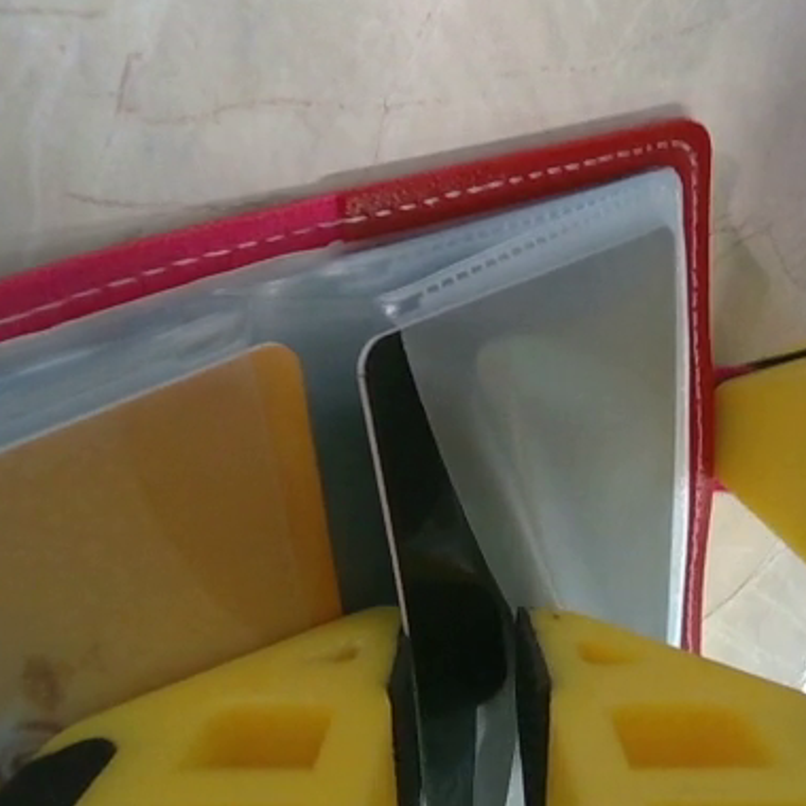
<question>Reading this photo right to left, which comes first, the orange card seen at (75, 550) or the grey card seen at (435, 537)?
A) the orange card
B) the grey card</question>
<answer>B)</answer>
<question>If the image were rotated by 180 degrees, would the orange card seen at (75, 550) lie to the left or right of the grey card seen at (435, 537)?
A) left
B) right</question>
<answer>B)</answer>
